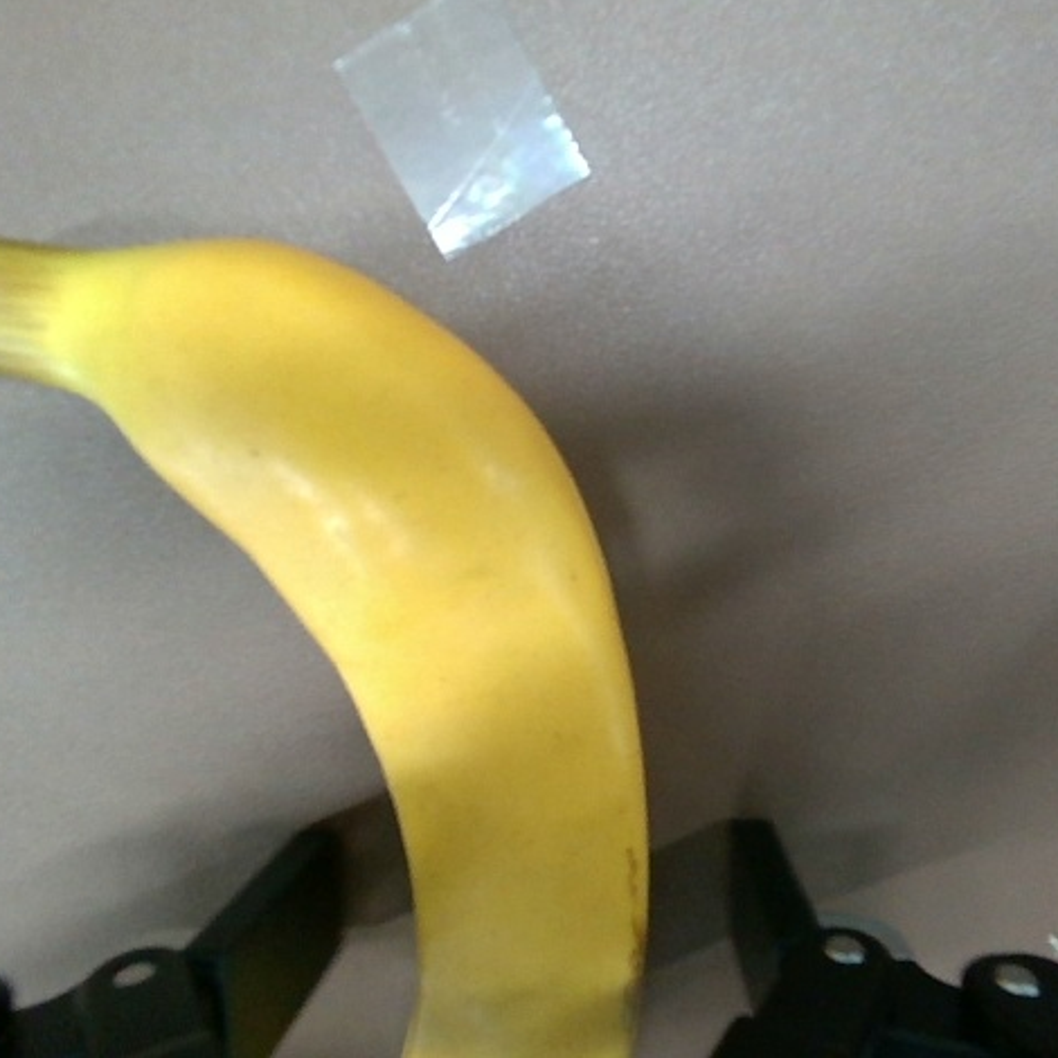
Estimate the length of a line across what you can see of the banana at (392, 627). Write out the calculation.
True size ~ 11.5 cm
Endpoints: (126, 247), (641, 981)
Size in the image = sqrt((641 - 126)**2 + (981 - 247)**2) = 897 px
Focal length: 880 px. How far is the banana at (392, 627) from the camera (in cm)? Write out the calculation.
Depth = focal length * true size / size in the image = 880 * 11.5 / 897 = 11.3 cm
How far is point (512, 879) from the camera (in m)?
0.110
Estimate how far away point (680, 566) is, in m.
0.136
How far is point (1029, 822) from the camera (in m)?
0.147
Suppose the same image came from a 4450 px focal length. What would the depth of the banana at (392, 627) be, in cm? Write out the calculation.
Depth = focal length * true size / size in the image = 4450 * 11.5 / 897 = 57.1 cm
